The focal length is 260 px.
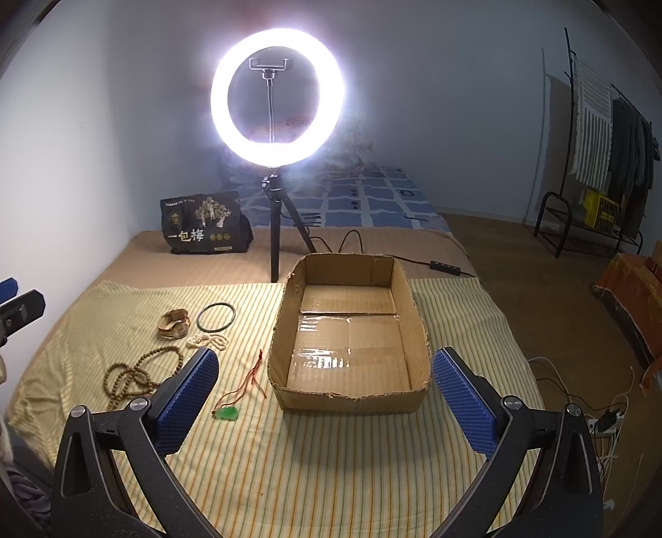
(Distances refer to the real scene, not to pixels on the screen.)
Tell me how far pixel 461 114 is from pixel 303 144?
1543mm

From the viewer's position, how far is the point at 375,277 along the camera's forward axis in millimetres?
444

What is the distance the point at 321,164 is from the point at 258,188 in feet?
1.056

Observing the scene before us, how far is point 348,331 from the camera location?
1.200ft

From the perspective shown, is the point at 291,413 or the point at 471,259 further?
the point at 471,259

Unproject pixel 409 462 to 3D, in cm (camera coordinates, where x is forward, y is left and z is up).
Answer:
(20.4, -8.9, -19.8)

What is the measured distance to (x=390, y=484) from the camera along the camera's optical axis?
7.35 inches

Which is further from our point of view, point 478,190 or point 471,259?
point 478,190

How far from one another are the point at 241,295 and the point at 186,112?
93.1 cm

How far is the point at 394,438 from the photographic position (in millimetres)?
232

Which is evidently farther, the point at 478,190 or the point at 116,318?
the point at 478,190

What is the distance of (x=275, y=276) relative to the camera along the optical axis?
1.622 ft

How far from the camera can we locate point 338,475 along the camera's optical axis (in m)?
0.200

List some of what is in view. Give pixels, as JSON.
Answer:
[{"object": "rack", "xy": [565, 163]}]

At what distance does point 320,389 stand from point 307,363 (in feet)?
0.144

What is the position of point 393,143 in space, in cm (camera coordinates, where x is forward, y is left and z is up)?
(145.6, -44.1, 85.5)

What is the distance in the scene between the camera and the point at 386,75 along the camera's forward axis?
46.95 inches

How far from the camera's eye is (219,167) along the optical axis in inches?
45.47
